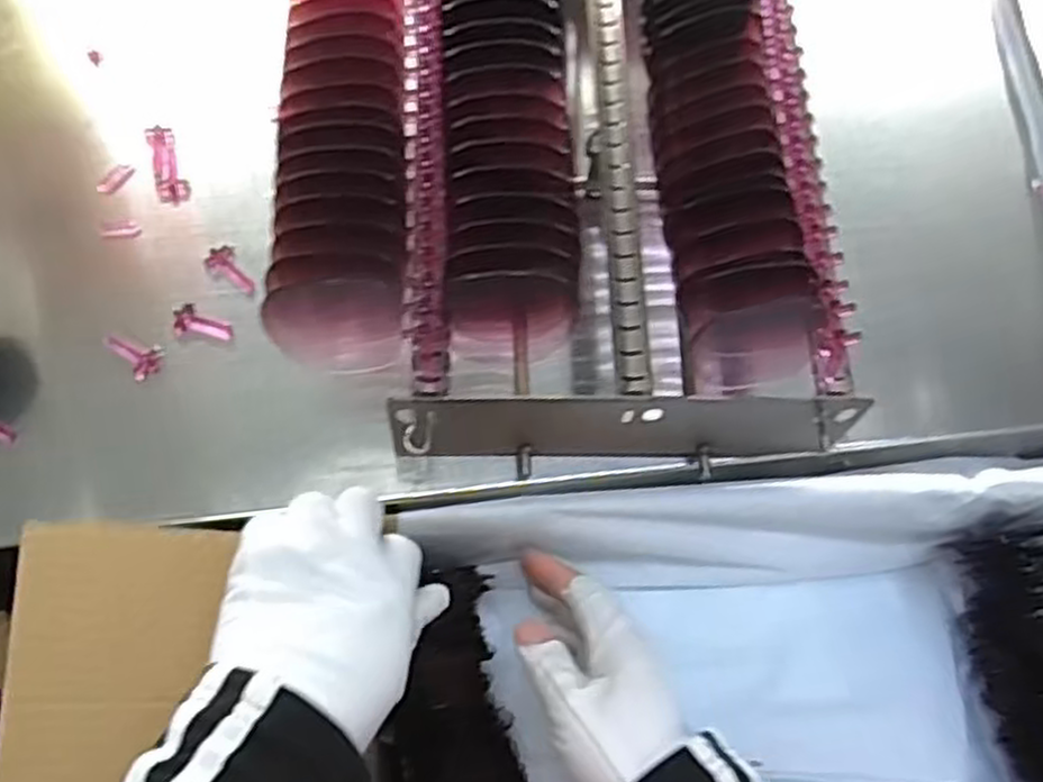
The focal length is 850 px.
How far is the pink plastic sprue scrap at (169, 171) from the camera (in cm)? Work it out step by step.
Edges: (152, 127), (177, 206)
Actual size ≈ 4.5 cm
Size in the image = √((177 − 152)² + (206 − 127)²) = 83 px
Distance = focal length × actual size ÷ size in the image = 850 × 4.5 ÷ 83 = 46.1 cm
